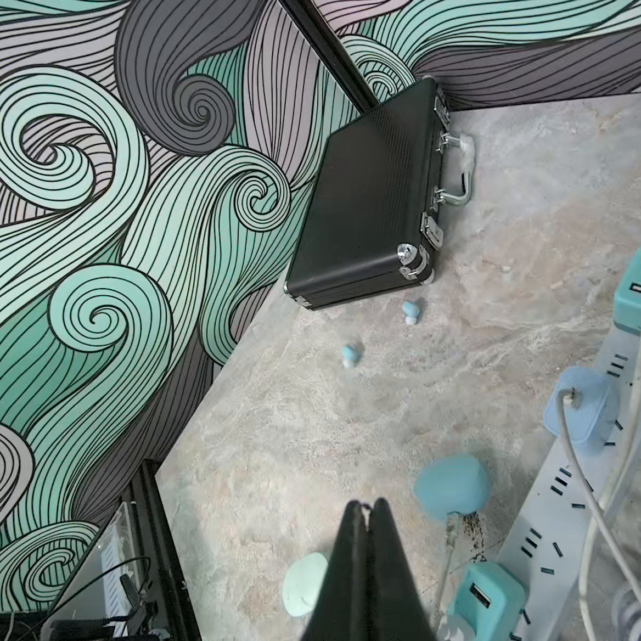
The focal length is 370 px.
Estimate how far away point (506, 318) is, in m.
0.355
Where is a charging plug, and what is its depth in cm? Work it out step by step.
Position in the image: (597, 399)
Edge pixels: (569, 437), (600, 373)
Size in the image = √((600 - 569)² + (437 - 373)²) = 71 px
Physical size ≈ 4.3 cm
Distance from the camera = focal length · physical size / size in the image = 370 · 4.3 / 71 = 22.4 cm
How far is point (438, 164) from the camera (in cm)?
48.7
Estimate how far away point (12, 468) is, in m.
0.545
